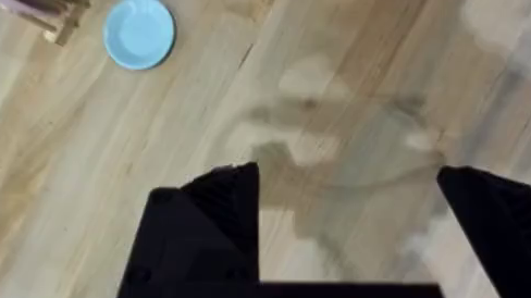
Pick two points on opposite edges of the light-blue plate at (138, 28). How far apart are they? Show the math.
Real size ≈ 7.9 cm
Opposite edges: (103, 32), (174, 32)
Size in the image = 174 − 103 = 71 px
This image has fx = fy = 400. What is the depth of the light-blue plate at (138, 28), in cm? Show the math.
Depth = focal length × real size / size in the image = 400 × 7.9 / 71 = 44.5 cm
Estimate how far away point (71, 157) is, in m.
0.443
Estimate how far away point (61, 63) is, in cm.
44.8
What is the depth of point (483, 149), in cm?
38.2
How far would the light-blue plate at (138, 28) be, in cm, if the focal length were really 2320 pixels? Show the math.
Depth = focal length × real size / size in the image = 2320 × 7.9 / 71 = 258.1 cm
